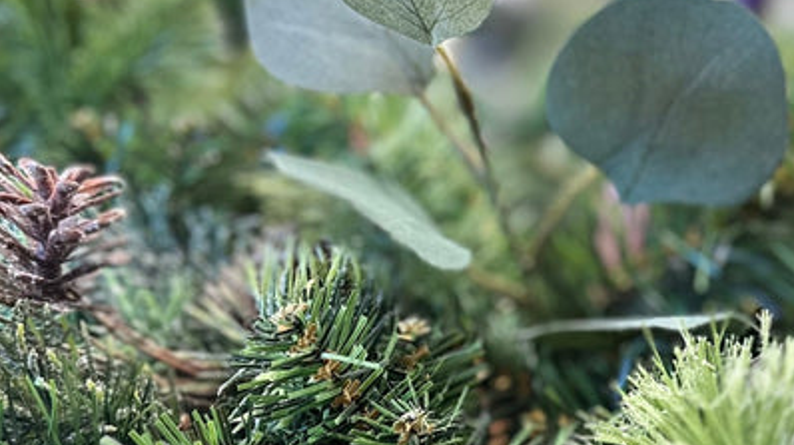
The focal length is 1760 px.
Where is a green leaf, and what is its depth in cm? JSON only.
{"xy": [673, 98], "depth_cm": 46.9}
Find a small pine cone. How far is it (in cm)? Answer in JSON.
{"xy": [42, 232], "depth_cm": 42.4}
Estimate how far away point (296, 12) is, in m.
0.474
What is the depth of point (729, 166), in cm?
47.6
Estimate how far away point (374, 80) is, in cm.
47.7
